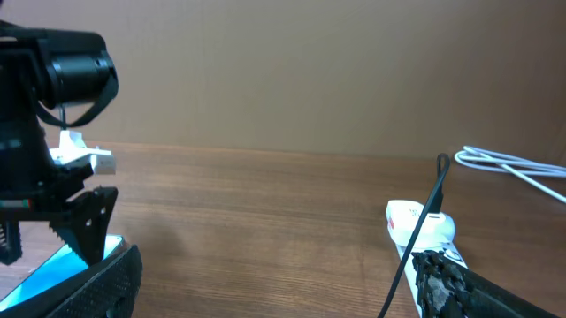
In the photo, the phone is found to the left of the gripper.
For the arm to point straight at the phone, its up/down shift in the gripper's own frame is 0.18 m down.
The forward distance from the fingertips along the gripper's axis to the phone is 0.17 m.
